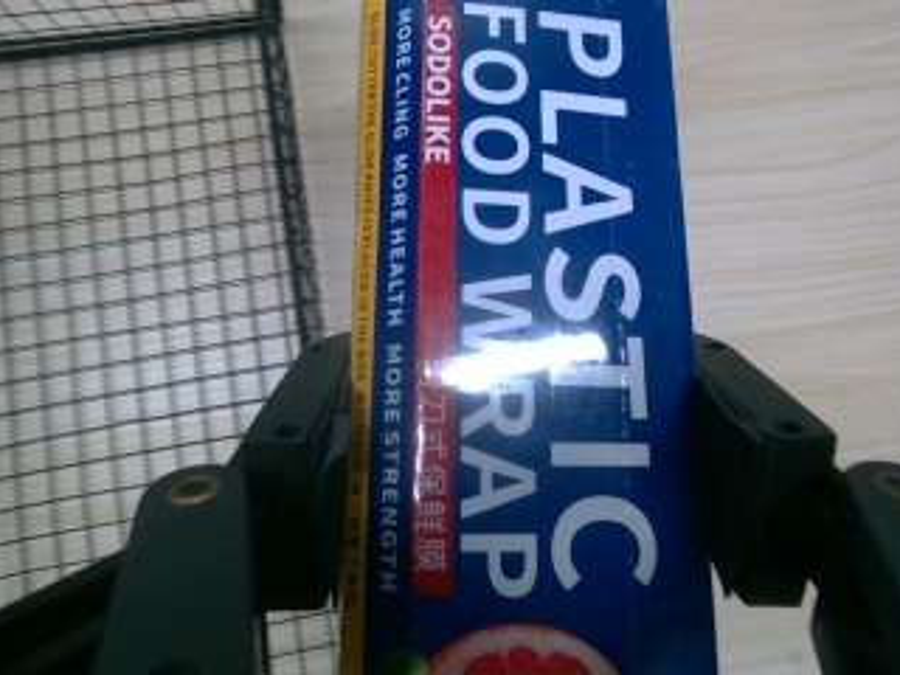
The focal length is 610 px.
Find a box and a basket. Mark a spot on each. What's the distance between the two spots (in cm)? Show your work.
Box: at (530, 569), depth ≈ 8.0 cm
Basket: at (91, 296), depth ≈ 26.2 cm
Offset in the image plane ≈ 17.3 cm
Depth offset = 26.2 - 8.0 = 18.2 cm
Distance = √(offset in the image plane² + depth offset²) = √(17.3² + 18.2²) = 25.1 cm
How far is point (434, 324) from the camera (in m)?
0.087
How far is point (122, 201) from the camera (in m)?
0.268
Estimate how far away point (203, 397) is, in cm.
26.0
